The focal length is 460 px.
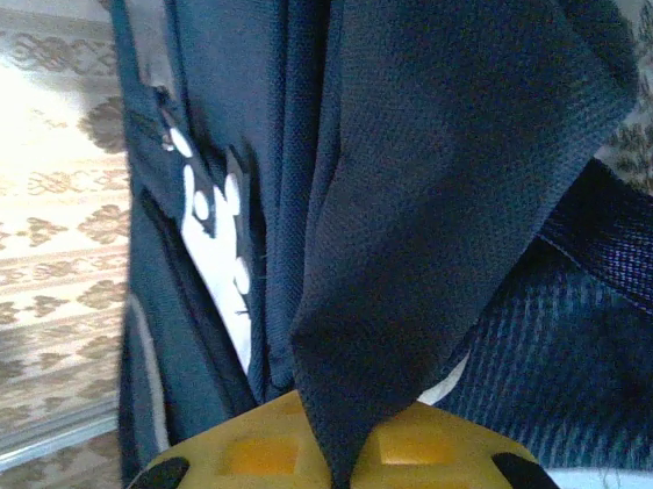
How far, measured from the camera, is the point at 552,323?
14.0 centimetres

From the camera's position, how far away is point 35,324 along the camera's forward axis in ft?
2.008

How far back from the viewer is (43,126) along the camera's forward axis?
16.42 inches

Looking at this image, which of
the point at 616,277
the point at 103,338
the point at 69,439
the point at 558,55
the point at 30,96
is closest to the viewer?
the point at 558,55

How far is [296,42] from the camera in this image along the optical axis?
4.18 inches

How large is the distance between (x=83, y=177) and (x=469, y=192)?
0.496 m

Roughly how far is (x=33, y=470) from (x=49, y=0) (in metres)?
0.780

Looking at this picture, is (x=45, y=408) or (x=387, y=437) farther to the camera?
(x=45, y=408)

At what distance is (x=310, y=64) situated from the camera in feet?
0.353

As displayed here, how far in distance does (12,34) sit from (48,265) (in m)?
0.285

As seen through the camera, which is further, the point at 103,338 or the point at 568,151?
the point at 103,338

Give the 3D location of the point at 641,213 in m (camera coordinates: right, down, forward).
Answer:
(0.077, -0.008, 0.108)

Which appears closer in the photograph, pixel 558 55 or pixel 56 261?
pixel 558 55

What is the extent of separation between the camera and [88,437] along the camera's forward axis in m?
0.834

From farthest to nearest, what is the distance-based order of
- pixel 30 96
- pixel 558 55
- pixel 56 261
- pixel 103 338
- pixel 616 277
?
pixel 103 338
pixel 56 261
pixel 30 96
pixel 616 277
pixel 558 55

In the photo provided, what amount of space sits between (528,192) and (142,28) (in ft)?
0.820

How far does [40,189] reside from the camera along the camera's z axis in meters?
0.464

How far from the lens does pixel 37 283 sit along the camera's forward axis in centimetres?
55.8

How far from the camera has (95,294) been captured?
0.625 m

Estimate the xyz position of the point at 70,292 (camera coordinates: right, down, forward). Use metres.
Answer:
(-0.336, 0.062, 0.597)

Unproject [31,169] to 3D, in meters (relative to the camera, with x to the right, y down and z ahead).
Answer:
(-0.289, -0.074, 0.443)

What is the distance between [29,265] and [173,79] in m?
0.429
